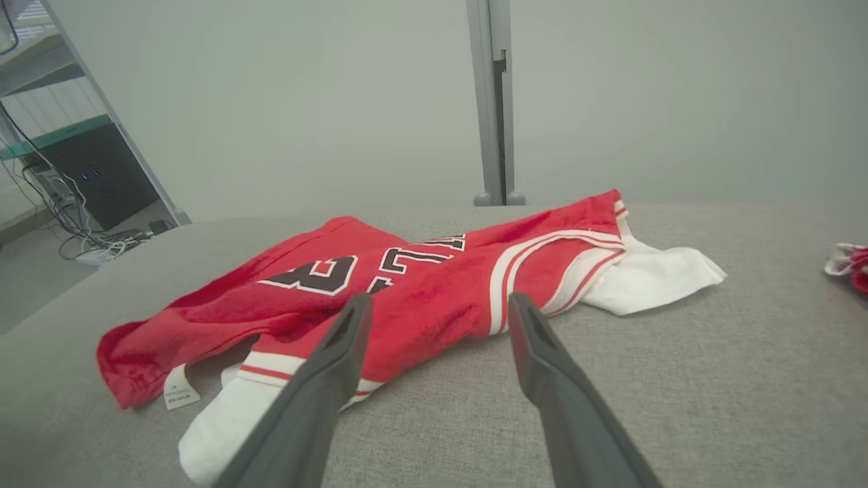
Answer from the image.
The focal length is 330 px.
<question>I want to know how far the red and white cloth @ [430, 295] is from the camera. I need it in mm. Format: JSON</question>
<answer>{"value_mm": 220}</answer>
